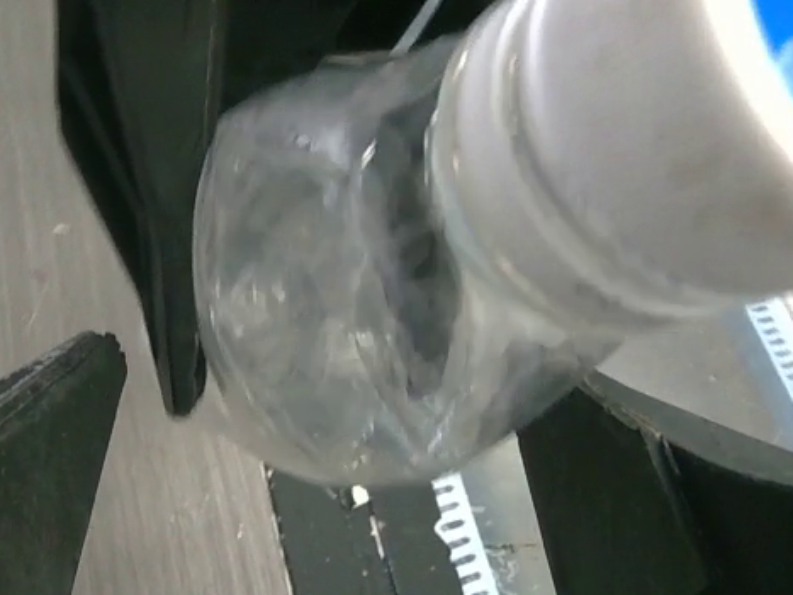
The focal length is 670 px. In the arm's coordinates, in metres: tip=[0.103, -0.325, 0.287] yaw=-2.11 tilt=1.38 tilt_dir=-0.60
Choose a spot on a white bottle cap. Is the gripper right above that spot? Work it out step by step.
White bottle cap: at (690, 55)
Going straight down, the gripper lands at: (186, 516)
Offset right in the picture ≈ -0.008 m (measured in the arm's xy plane; from this camera angle, the point appears right of the landing spot)
Offset up in the picture ≈ -0.026 m (measured in the arm's xy plane; from this camera angle, the point appears above the landing spot)
Picture right, in the arm's axes = (cos(yaw), sin(yaw)) = (cos(-2.11), sin(-2.11)) = (-0.513, -0.858)
Picture up, in the arm's axes = (-sin(yaw), cos(yaw)) = (0.858, -0.513)
Move = offset right · picture right + offset up · picture up = -0.008 · (-0.513, -0.858) + (-0.026) · (0.858, -0.513) = (-0.018, 0.020) m
Goal = tip + move = (0.103, -0.325) + (-0.018, 0.020) = (0.085, -0.305) m
Length of the move = √((-0.018)² + 0.020²) = 0.027 m
Lined up (within 0.02 m)? 0.027 ≥ 0.02, so no
